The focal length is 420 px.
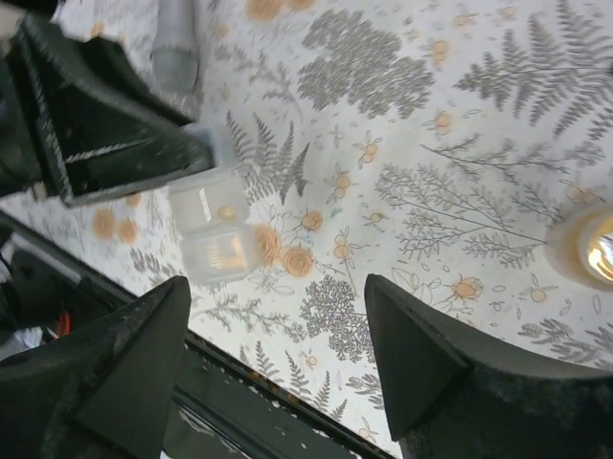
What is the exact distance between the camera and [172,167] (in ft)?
0.70

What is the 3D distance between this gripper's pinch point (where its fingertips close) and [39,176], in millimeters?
156

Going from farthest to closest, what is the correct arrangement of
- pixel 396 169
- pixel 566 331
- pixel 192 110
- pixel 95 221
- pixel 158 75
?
pixel 95 221
pixel 192 110
pixel 158 75
pixel 396 169
pixel 566 331

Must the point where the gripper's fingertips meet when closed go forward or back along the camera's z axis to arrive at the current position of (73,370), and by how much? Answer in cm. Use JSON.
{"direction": "back", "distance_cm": 8.3}

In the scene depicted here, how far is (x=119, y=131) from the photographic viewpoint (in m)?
0.21

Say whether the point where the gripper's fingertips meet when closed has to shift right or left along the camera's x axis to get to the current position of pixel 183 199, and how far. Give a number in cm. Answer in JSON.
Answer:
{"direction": "left", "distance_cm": 5.6}

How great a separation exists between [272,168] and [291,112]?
55 mm

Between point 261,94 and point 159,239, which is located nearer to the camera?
point 261,94

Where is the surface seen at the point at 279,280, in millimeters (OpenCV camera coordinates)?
(-26, 48, 387)

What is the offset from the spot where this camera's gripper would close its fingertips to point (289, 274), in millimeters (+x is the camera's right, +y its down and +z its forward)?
(-5, 22, 235)

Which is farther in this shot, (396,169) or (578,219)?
(396,169)

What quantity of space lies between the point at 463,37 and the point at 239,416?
388 millimetres

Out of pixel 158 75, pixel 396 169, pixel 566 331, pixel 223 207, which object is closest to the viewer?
pixel 223 207

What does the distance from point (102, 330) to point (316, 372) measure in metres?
0.30

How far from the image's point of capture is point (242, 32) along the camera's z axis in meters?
0.41

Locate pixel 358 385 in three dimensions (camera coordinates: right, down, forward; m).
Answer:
(0.044, 0.134, 0.356)

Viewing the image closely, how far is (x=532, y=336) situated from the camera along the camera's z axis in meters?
0.31

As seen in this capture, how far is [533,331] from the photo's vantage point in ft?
1.01

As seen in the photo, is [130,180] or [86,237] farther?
[86,237]

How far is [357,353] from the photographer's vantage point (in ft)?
1.17

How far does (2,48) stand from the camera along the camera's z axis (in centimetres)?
20.5

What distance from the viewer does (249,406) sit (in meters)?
0.39

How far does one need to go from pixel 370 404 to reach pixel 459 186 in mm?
193

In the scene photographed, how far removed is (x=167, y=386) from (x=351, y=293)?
0.26m

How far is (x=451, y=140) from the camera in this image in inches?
13.21

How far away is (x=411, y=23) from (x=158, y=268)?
341 mm

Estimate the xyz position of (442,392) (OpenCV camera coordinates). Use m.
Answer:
(0.026, 0.032, 0.081)
